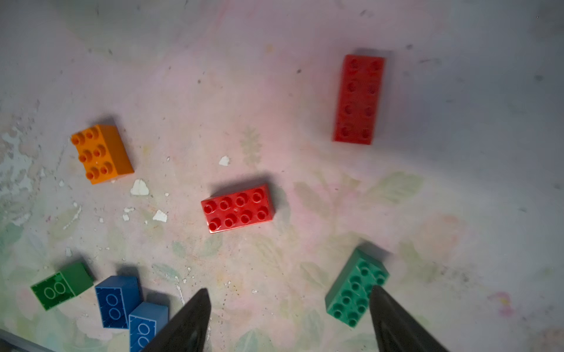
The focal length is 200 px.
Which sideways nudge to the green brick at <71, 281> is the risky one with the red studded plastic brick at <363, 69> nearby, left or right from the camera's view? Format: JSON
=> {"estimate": "right"}
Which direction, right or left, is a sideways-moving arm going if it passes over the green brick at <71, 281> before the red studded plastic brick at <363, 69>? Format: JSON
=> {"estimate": "right"}
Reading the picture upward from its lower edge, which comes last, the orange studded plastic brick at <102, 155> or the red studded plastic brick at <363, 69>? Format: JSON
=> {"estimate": "the red studded plastic brick"}
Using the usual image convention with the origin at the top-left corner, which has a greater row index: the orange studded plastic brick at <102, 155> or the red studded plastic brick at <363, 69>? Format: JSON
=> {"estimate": "the orange studded plastic brick"}
